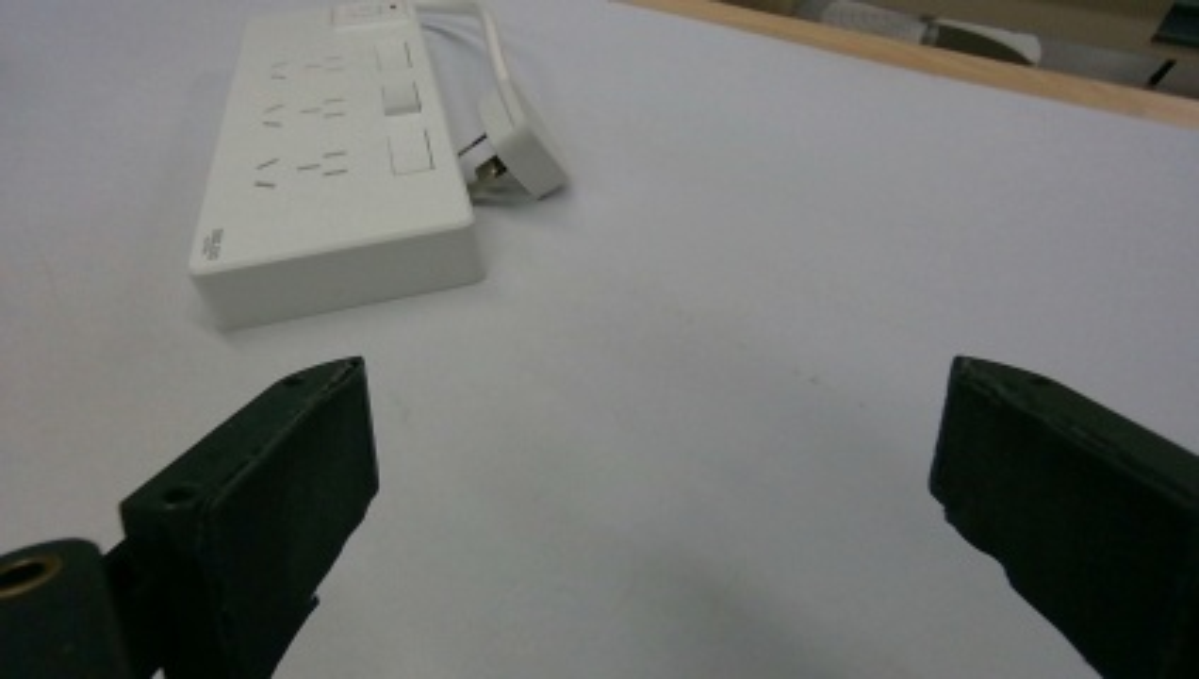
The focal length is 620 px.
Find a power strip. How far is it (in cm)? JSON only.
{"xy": [335, 230], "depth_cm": 19.0}
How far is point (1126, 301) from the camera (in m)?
0.20
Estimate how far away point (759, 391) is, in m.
0.18
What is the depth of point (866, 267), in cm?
21.5
